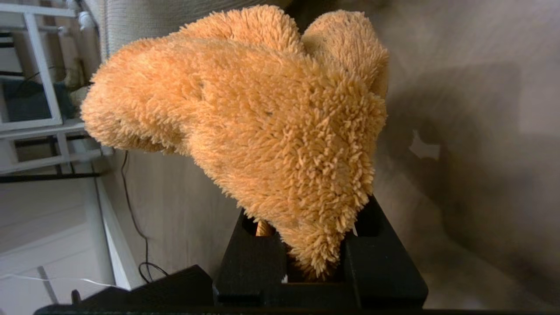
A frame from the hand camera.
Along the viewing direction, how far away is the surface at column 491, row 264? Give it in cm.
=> Somewhere near 15 cm.
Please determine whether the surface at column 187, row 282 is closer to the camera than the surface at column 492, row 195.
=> No.
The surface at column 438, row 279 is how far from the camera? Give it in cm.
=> The depth is 17 cm.
